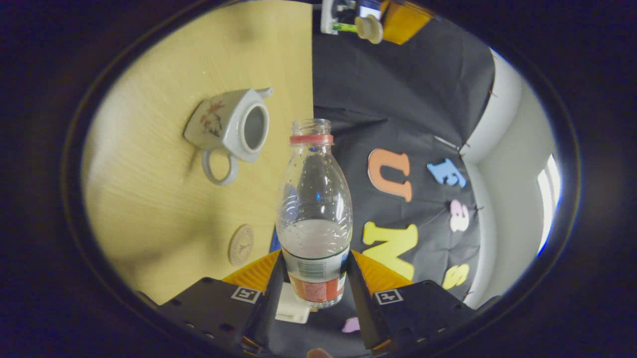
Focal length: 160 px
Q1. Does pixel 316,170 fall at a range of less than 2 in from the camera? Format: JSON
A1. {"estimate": false}

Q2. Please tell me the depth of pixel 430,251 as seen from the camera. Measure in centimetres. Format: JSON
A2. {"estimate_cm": 62.4}

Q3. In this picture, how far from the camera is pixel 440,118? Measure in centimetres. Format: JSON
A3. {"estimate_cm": 88.6}

